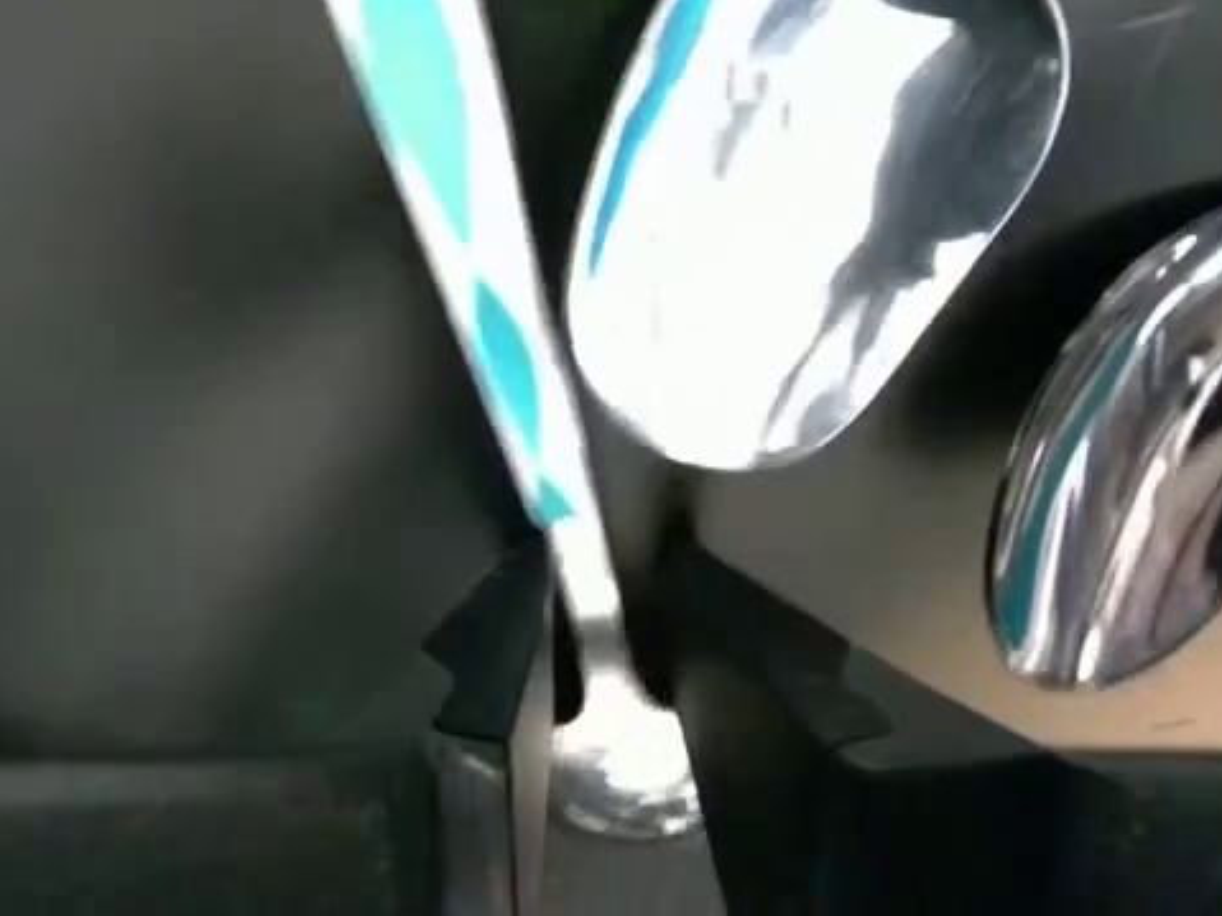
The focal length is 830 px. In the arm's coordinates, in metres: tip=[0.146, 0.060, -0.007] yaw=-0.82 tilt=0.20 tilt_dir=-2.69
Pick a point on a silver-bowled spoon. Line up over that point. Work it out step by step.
Silver-bowled spoon: at (804, 230)
Where the gripper would land: (601, 600)
Gap right in the picture ≈ 0.017 m
Gap up in the picture ≈ 0.050 m
Picture right, in the arm's axes = (cos(yaw), sin(yaw)) = (cos(-0.82), sin(-0.82)) = (0.682, -0.731)
Picture up, in the arm's axes = (-sin(yaw), cos(yaw)) = (0.731, 0.682)
Move = gap right · picture right + gap up · picture up = 0.017 · (0.682, -0.731) + 0.050 · (0.731, 0.682) = (0.048, 0.022) m
New position = tip + move = (0.146, 0.060) + (0.048, 0.022) = (0.194, 0.082) m
Distance to move = √(0.048² + 0.022²) = 0.053 m
Lined up to begin with (within 0.02 m)? 0.053 ≥ 0.02, so no
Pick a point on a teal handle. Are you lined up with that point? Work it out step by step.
Teal handle: at (460, 253)
Where the gripper would land: (601, 600)
Gap right in the picture ≈ -0.017 m
Gap up in the picture ≈ 0.046 m
Picture right, in the arm's axes = (cos(yaw), sin(yaw)) = (cos(-0.82), sin(-0.82)) = (0.682, -0.731)
Picture up, in the arm's axes = (-sin(yaw), cos(yaw)) = (0.731, 0.682)
Move = gap right · picture right + gap up · picture up = -0.017 · (0.682, -0.731) + 0.046 · (0.731, 0.682) = (0.022, 0.044) m
New position = tip + move = (0.146, 0.060) + (0.022, 0.044) = (0.168, 0.104) m
Distance to move = √(0.022² + 0.044²) = 0.049 m
Lined up (within 0.02 m)? 0.049 ≥ 0.02, so no
